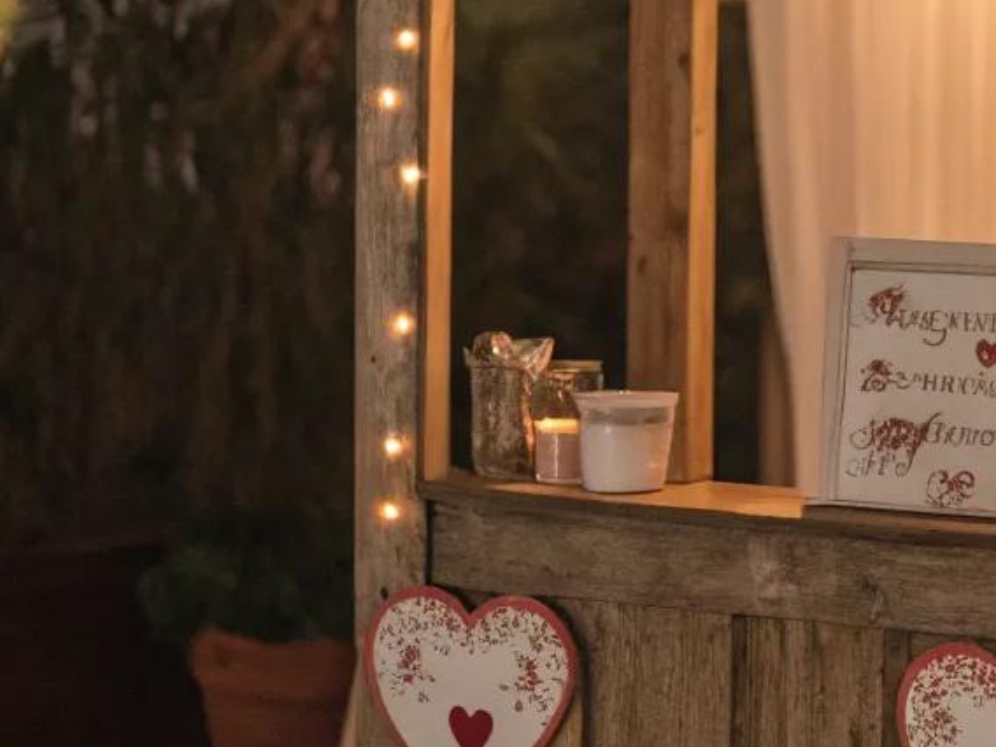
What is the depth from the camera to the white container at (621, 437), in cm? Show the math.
Edge pixels: (627, 390), (627, 498)
Physical size parallel to the image plane ≈ 13.8 cm
Apparent size = 498 − 390 = 108 px
Focal length ≈ 3180 px
Distance from the camera = focal length × physical size / apparent size = 3180 × 13.8 / 108 = 406.3 cm
